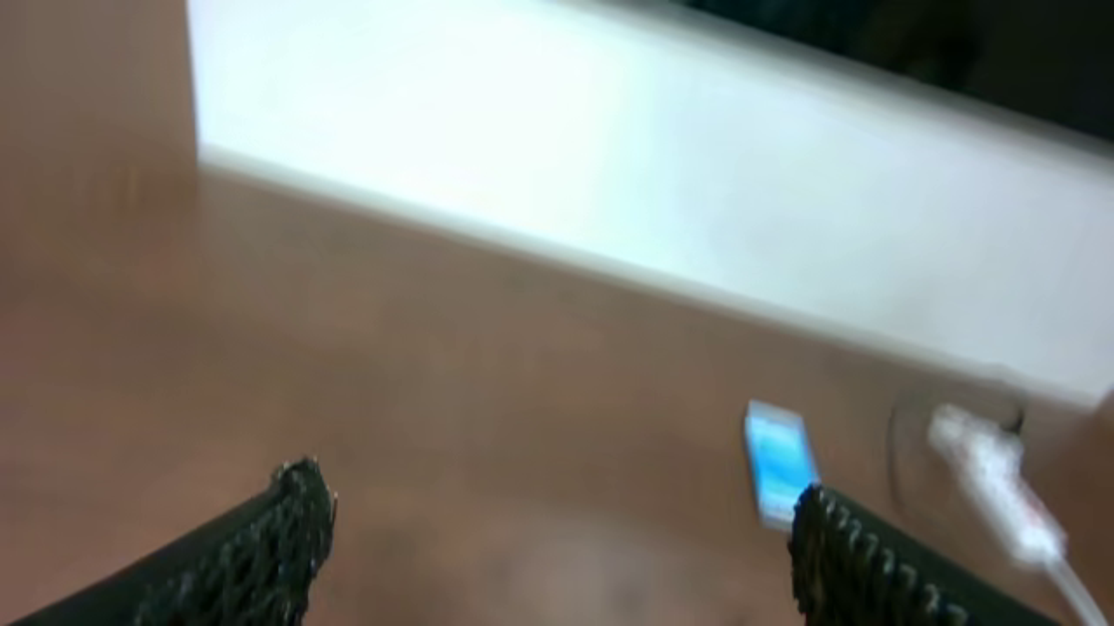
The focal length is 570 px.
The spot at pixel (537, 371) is 0.0 cm above the tabletop.
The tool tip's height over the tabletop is 34.2 cm.
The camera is 42.1 cm above the tabletop.
